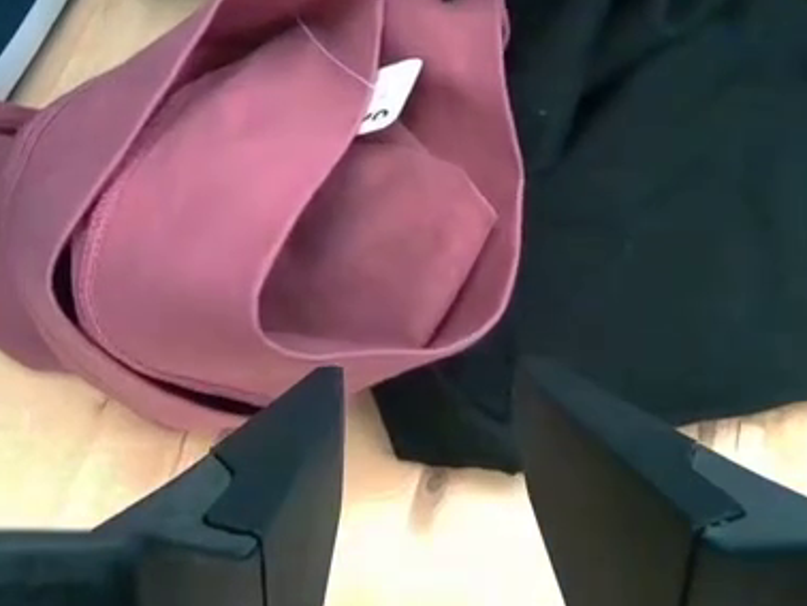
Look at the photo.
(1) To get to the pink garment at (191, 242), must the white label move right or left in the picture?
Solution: left
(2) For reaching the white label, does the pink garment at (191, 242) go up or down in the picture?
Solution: up
